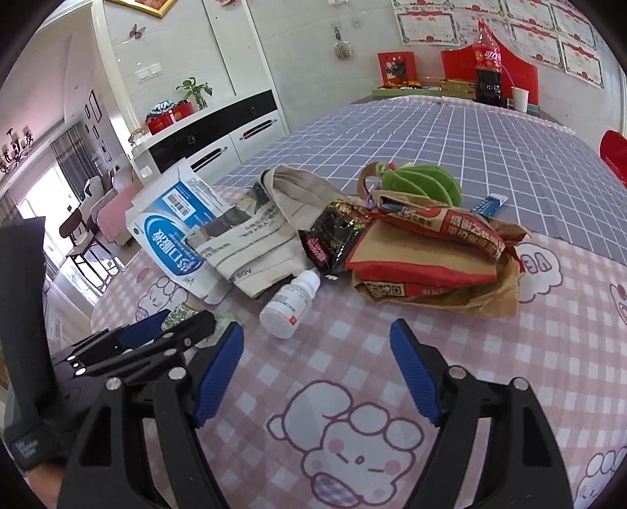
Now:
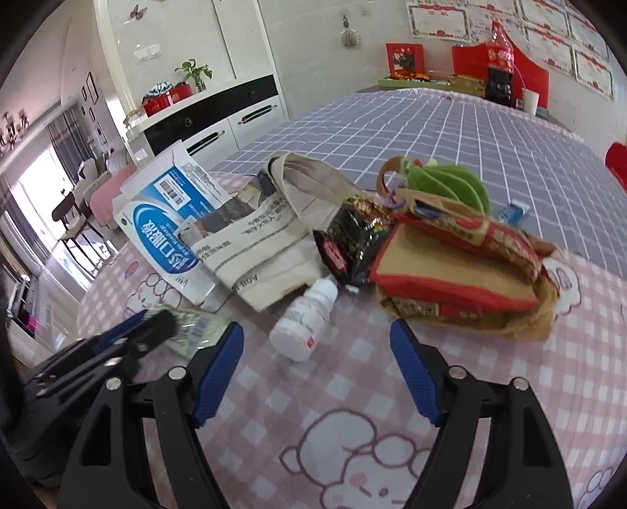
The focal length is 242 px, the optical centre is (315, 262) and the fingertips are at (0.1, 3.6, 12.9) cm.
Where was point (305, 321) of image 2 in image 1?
[288, 302]
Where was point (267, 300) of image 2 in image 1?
[258, 288]
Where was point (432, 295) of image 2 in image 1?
[397, 276]
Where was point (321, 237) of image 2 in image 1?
[305, 235]
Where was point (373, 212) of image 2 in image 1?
[353, 213]
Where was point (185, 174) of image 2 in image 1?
[190, 188]
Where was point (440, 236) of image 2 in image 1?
[406, 227]
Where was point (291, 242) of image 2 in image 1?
[282, 242]
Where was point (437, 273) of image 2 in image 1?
[401, 257]
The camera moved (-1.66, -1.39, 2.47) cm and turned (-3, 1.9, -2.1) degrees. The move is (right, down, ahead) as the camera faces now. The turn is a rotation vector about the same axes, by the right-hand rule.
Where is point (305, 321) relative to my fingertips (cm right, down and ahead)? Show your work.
Same point in image 1: (288, 302)
Lens distortion: small
With the camera's turn undone = (288, 302) rotated by (3, -1.9, 2.1) degrees = (279, 288)
Disparity in y = 288 - 321 = -33 px
Pixels from centre = 288 - 262 = 26 px
Depth = (focal length × move down - pixels from centre × move ahead) / disparity = (242 × (-1.39) - 26 × 2.47) / (-33) = (-336.38 - 64.22) / (-33) = -400.6 / (-33) = 12.1 cm
Right of the camera = (x - centre x) × depth / focal length = (305 - 315) × 12.1 / 242 = -0.5 cm
Down from the camera = (y - centre y) × depth / focal length = (321 - 262) × 12.1 / 242 = 2.9 cm
From the fingertips = (right, down, depth) - fingertips = (-0.5, 2.9, 12.1) - (0.1, 3.6, 12.9) = (-0.6, -0.7, -0.8) cm
Between the fingers? yes
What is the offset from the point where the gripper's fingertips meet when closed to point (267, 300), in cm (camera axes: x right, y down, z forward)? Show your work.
Same point in image 1: (258, 288)
Lens distortion: small
With the camera's turn undone = (258, 288) rotated by (3, -1.9, 2.1) degrees = (249, 273)
Disparity in y = 273 - 300 = -27 px
Pixels from centre = 273 - 262 = 11 px
Depth = (focal length × move down - pixels from centre × move ahead) / disparity = (242 × (-1.39) - 11 × 2.47) / (-27) = (-336.38 - 27.17) / (-27) = -363.55 / (-27) = 13.5 cm
Right of the camera ≈ -2.8 cm
Down from the camera ≈ 2.2 cm
From the fingertips = (right, down, depth) - fingertips = (-2.8, 2.2, 13.5) - (0.1, 3.6, 12.9) = (-2.9, -1.4, 0.6) cm
Between the fingers? maybe
